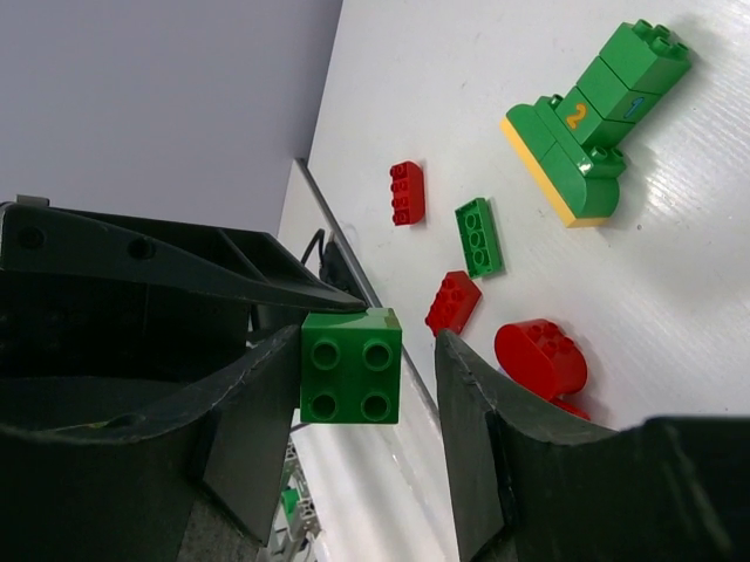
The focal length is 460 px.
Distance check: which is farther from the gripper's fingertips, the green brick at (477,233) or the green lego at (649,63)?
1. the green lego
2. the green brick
2.
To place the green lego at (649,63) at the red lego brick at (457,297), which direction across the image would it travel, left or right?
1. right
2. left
2.
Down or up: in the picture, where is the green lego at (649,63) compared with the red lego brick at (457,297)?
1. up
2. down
1.
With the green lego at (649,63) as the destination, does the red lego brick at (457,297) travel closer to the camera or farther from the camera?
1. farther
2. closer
2.
